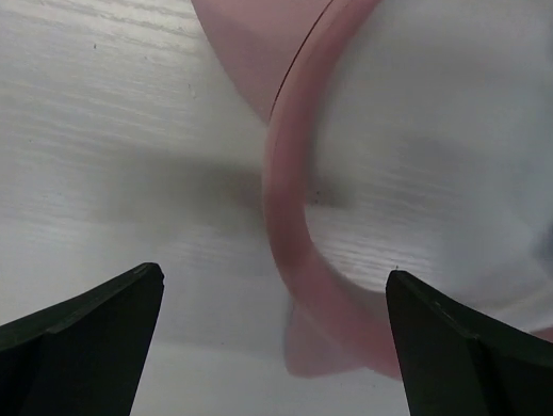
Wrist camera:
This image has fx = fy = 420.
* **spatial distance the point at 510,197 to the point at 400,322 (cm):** 9
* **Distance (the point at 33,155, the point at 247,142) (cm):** 8
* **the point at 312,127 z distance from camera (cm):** 17
